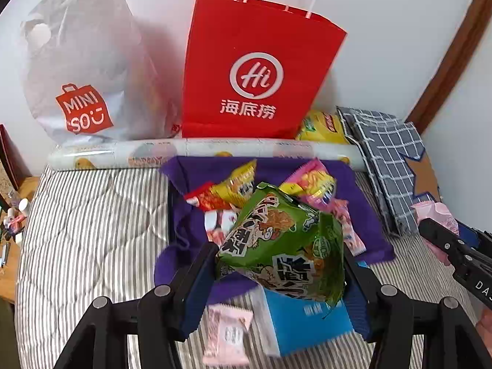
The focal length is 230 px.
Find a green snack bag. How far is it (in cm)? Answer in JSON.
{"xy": [282, 246], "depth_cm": 9.8}
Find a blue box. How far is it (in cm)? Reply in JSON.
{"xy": [308, 323], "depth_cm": 21.2}
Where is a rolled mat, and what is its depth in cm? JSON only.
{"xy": [205, 150], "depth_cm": 34.6}
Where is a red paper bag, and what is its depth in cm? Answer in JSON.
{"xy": [257, 69], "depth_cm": 31.5}
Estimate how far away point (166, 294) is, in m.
0.07
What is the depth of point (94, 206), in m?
0.27
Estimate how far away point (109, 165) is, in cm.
29.9
